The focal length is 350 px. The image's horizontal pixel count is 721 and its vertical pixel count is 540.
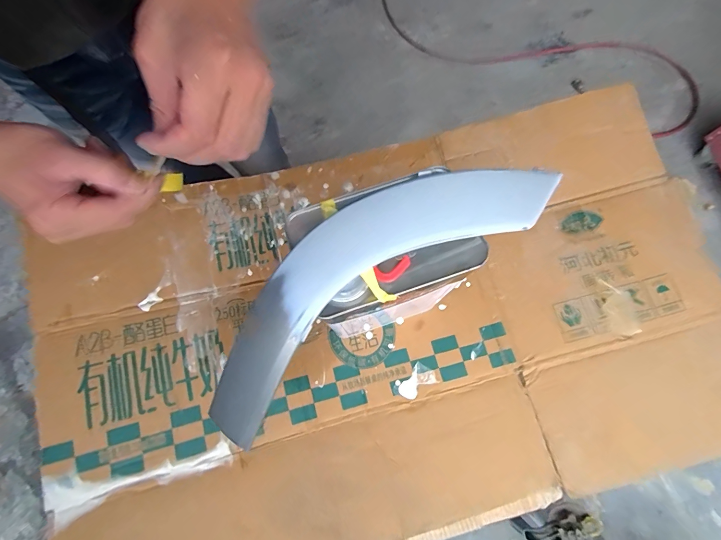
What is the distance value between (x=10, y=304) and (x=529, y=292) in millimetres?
1510

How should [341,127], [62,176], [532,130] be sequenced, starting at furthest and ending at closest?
[341,127]
[532,130]
[62,176]

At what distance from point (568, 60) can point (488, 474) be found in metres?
1.560

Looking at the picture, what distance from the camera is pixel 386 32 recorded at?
1394 mm

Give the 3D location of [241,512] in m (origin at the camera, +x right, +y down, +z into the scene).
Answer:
(-0.159, 0.325, 0.468)

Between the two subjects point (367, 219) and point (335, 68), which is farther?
point (335, 68)

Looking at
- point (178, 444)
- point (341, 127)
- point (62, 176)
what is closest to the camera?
point (62, 176)

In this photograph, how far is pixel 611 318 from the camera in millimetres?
534

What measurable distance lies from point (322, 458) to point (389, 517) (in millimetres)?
119

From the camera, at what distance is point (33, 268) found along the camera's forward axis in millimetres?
508

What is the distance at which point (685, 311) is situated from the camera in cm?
53.0

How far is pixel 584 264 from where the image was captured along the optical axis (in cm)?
55.8

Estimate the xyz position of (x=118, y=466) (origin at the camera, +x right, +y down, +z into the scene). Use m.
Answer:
(-0.320, 0.261, 0.464)

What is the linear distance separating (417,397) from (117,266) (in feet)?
1.601

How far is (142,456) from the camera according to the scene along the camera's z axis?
1.549 feet

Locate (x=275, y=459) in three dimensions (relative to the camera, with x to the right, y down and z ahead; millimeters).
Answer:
(-120, 268, 496)

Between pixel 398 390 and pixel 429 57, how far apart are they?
1.325m

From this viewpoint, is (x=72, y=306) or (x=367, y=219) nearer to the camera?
(x=367, y=219)

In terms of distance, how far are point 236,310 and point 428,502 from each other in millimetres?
390

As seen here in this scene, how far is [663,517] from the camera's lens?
999 millimetres

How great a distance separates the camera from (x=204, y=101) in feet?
0.665

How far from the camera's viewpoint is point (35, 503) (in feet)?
3.311

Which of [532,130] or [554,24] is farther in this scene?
[554,24]
